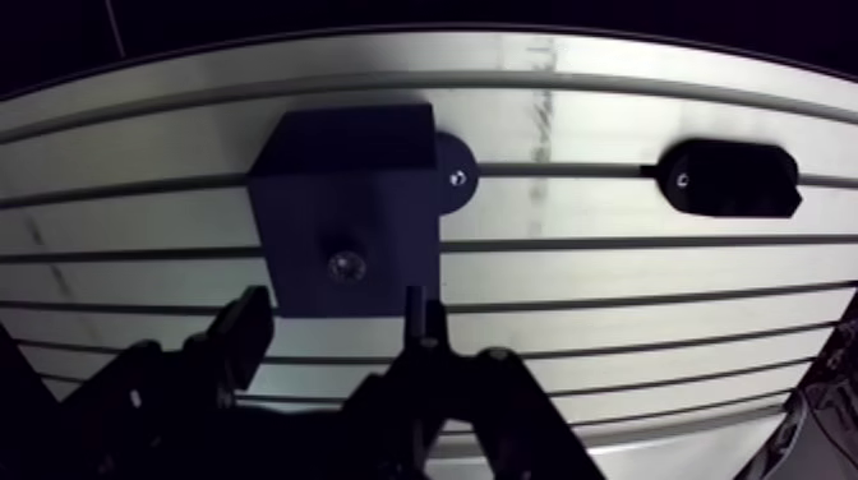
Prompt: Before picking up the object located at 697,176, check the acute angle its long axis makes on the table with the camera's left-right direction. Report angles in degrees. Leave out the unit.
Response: 4

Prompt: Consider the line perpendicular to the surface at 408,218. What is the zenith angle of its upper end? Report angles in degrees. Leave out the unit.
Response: 2

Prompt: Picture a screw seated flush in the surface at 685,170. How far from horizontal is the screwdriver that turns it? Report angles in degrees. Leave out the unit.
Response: 80

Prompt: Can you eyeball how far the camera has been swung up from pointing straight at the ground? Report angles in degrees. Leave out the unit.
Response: 36

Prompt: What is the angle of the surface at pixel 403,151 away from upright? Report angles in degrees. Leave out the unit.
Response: 1

